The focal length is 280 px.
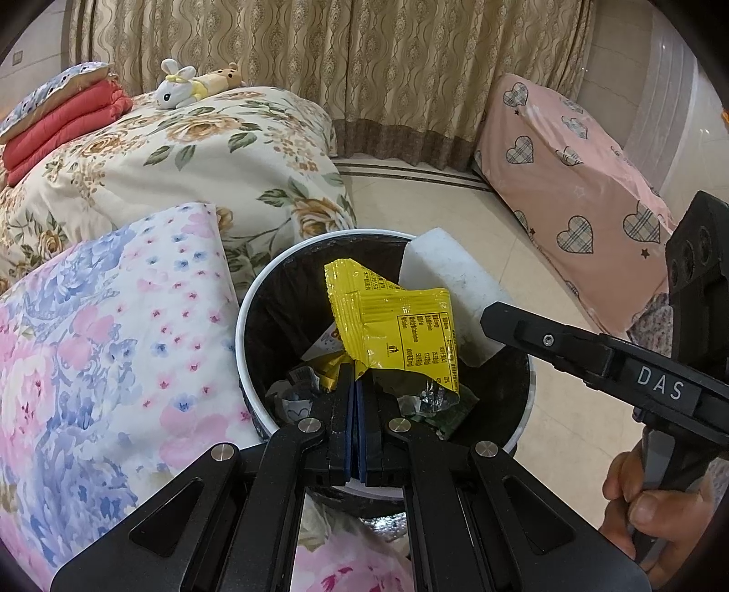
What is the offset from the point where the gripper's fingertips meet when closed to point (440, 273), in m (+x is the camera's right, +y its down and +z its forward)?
(0.048, -0.049, 0.016)

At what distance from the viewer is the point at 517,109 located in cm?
111.3

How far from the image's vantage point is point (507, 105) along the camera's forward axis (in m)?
1.172

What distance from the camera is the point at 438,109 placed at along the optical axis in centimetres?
138.4

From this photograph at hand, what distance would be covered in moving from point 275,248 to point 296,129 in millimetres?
326

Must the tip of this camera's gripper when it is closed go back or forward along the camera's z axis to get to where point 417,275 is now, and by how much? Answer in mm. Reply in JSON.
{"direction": "forward", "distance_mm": 28}

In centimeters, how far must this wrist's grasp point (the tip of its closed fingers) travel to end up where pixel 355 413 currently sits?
4.1

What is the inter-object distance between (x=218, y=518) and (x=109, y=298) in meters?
0.252

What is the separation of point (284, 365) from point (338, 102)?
1.607 m

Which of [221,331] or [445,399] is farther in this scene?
[221,331]

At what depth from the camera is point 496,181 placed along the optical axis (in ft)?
4.710

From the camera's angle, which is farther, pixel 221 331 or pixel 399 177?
pixel 399 177

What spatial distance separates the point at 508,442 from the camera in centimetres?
12.4

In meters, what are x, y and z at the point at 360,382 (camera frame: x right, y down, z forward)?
(0.003, 0.031, 0.100)

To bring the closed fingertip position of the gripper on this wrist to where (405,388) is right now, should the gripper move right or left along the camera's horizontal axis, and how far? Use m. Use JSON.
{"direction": "right", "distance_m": 0.021}

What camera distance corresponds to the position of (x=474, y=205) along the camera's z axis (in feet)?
4.679

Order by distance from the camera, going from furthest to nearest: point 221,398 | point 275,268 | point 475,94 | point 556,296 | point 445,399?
1. point 475,94
2. point 556,296
3. point 275,268
4. point 221,398
5. point 445,399

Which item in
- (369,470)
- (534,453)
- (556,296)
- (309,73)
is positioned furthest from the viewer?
(309,73)

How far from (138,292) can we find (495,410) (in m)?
0.309

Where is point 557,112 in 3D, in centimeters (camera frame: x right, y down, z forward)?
(114.6, -103.5, 96.9)

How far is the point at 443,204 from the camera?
1381mm

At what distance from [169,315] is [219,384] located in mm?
79

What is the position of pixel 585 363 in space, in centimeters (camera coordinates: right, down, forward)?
(8.9, 2.4, 7.7)

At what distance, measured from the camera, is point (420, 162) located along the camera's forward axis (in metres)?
1.705

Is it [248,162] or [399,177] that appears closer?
[248,162]

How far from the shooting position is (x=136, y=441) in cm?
12.5

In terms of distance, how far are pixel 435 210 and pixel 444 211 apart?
46 millimetres
